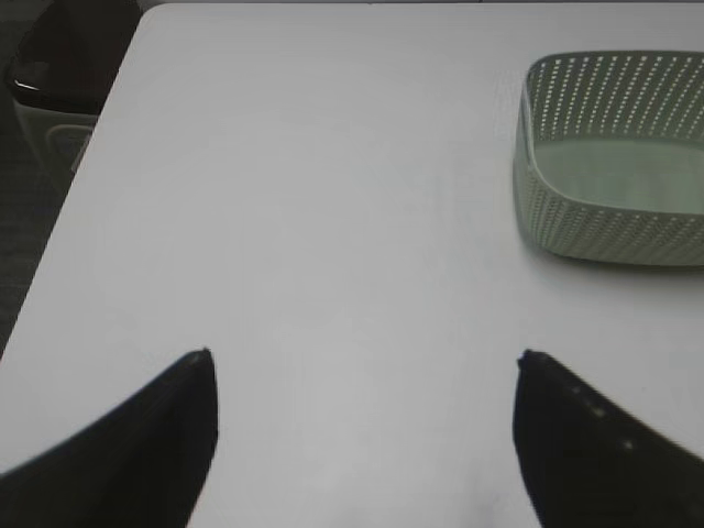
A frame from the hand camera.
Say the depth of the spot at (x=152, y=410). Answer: 0.090 meters
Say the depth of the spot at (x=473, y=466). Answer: 0.358 meters
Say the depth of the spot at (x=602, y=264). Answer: 0.434 meters
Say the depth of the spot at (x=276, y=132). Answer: 0.515 meters
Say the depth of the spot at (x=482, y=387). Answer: 0.384 meters
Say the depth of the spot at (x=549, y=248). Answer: 0.423 meters
